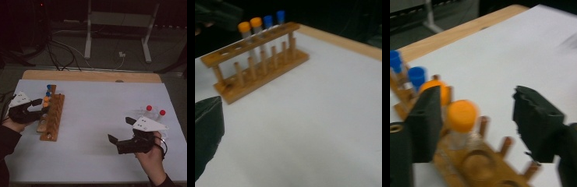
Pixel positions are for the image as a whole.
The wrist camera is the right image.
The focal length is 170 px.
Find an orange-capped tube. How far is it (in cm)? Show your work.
Location: (461, 118)
Edges: (448, 124), (473, 124)
Size in pixels = 473 - 448 = 25 px
Actual size ≈ 1.6 cm
Depth = focal length * actual size / size in pixels = 170 * 1.6 / 25 = 10.9 cm
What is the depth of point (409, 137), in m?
0.07
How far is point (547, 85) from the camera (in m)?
0.32
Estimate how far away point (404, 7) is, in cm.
159.9
